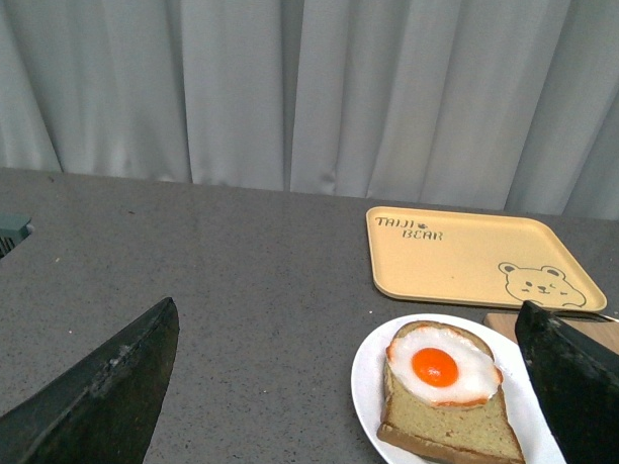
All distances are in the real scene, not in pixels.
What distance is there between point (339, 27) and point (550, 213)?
0.509 m

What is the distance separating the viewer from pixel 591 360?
7.5 centimetres

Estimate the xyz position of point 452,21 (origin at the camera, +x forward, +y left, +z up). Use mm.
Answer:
(578, -204, 300)

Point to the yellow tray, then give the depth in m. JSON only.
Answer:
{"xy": [479, 257], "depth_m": 0.611}

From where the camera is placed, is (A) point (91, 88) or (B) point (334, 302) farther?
(A) point (91, 88)

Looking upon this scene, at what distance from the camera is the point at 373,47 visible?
61.5 cm

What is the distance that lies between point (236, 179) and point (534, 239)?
0.528 metres

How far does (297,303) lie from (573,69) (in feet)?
1.832

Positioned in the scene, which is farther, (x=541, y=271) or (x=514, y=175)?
(x=514, y=175)

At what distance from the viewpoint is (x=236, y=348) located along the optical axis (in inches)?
17.08

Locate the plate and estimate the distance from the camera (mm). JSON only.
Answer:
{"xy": [368, 395], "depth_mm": 363}

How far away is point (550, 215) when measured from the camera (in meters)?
0.747

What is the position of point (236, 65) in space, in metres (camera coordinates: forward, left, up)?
(0.640, 0.116, 0.264)

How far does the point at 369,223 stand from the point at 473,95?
10.23 inches

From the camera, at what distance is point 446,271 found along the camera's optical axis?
0.573 metres

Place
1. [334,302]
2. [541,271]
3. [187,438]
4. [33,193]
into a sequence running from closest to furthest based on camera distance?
[187,438] → [334,302] → [541,271] → [33,193]

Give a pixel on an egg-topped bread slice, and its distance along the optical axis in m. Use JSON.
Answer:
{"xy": [449, 435], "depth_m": 0.318}

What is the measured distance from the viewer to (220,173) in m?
0.755

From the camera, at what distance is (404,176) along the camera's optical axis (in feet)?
2.355

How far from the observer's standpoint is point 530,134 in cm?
69.7
